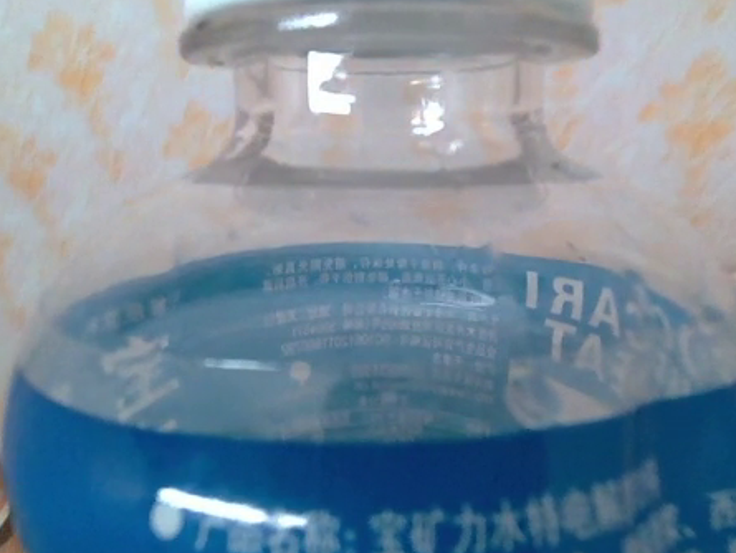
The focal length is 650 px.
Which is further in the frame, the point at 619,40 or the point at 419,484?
the point at 619,40

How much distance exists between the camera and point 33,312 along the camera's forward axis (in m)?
0.524

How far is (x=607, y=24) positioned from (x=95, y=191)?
13.26 inches

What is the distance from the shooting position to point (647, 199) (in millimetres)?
368

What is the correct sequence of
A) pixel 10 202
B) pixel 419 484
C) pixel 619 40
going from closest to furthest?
pixel 419 484 < pixel 619 40 < pixel 10 202

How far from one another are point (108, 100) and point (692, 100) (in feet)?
1.107

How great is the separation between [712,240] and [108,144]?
0.378 meters

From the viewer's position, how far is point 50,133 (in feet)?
1.406

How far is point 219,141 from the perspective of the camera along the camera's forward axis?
1.333 feet

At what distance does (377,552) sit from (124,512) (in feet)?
0.052

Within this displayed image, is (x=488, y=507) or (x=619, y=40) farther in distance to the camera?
(x=619, y=40)

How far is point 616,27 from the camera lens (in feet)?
1.065

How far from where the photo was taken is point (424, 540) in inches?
1.35

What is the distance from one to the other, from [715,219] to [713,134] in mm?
51

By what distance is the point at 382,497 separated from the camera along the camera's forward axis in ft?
0.114

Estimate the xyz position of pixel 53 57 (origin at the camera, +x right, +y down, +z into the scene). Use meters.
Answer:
(-0.191, -0.133, 0.399)

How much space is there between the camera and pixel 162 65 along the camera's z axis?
38.7 cm

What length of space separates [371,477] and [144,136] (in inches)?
16.43

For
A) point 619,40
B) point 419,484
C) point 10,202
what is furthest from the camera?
point 10,202

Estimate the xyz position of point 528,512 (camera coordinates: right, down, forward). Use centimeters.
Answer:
(0.9, 1.4, 3.6)

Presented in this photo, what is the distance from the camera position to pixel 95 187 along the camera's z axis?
0.445 m

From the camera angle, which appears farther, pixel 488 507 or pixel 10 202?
pixel 10 202

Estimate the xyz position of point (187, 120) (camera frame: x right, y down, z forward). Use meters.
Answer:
(-0.111, -0.096, 0.403)
